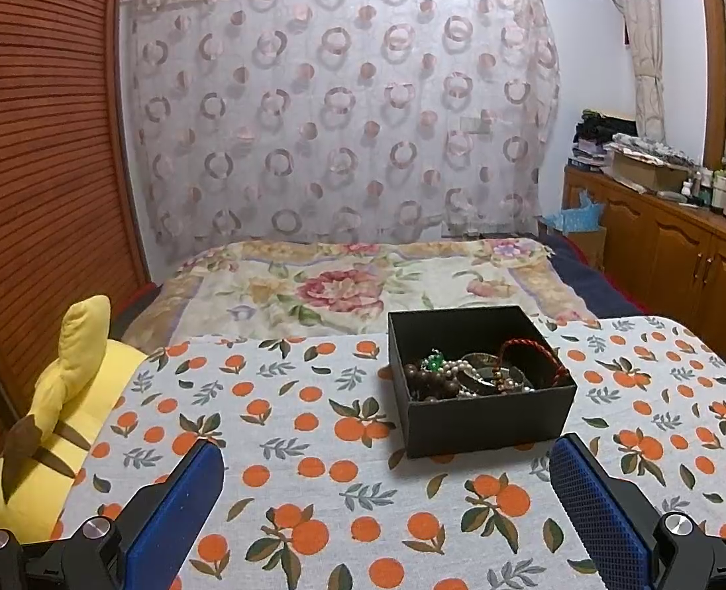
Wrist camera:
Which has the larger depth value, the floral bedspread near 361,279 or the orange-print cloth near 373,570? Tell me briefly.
That would be the floral bedspread.
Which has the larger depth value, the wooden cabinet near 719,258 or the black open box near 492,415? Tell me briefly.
That would be the wooden cabinet.
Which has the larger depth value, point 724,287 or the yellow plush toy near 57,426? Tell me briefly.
That would be point 724,287.
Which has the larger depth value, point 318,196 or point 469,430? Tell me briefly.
That would be point 318,196.
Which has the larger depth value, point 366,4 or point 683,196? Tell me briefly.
That would be point 366,4.
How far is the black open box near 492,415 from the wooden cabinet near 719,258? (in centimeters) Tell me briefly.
About 147.6 centimeters apart.
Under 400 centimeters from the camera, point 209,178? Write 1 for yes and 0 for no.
1
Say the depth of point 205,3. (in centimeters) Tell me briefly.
It's roughly 160.7 centimeters from the lens.
